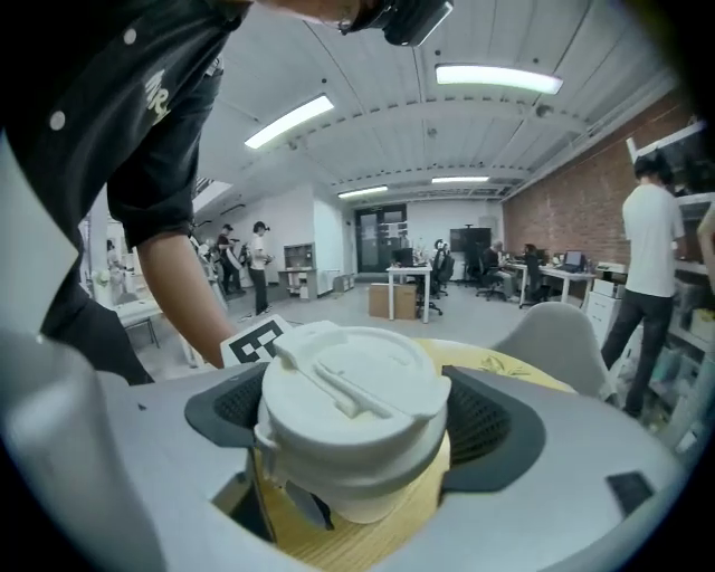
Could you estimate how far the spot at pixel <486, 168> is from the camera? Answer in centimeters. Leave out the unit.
294
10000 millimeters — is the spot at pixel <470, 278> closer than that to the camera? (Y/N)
Y.
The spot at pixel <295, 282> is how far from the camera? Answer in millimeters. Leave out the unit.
4159
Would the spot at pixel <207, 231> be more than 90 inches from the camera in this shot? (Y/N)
Y.
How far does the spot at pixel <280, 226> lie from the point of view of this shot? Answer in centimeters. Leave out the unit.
438
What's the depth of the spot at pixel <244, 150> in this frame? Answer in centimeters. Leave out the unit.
227
